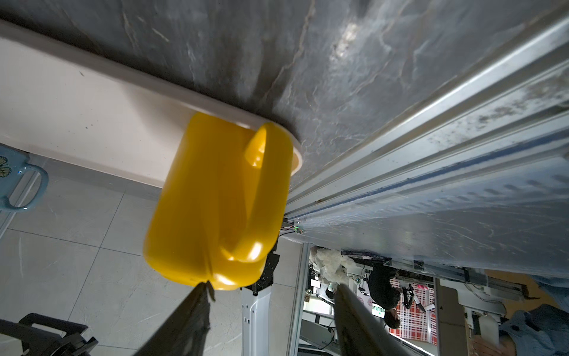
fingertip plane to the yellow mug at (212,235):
2.0 cm
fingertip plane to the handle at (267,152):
2.5 cm
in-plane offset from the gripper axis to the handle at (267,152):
left 0.1 cm, up 5.6 cm
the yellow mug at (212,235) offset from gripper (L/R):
left 3.0 cm
